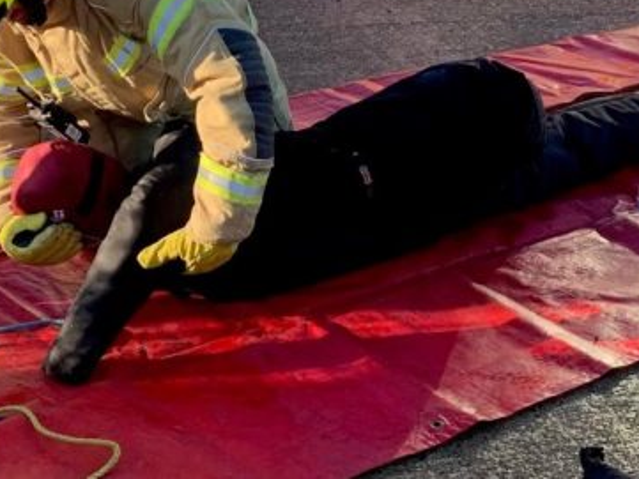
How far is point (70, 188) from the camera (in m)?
2.844
